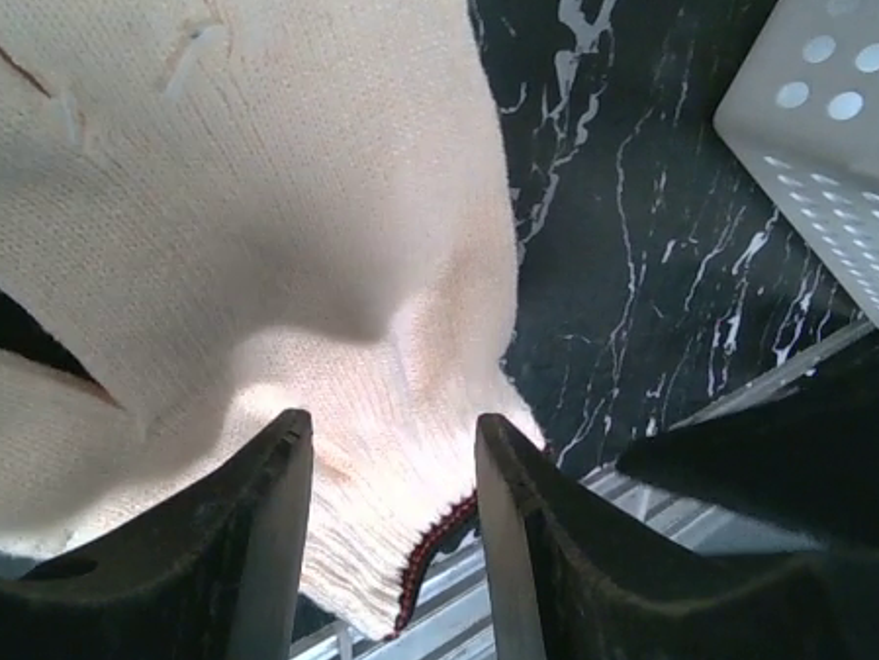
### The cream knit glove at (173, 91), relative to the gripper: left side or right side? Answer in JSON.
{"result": "left"}

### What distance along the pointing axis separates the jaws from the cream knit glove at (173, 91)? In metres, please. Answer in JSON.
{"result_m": 0.026}

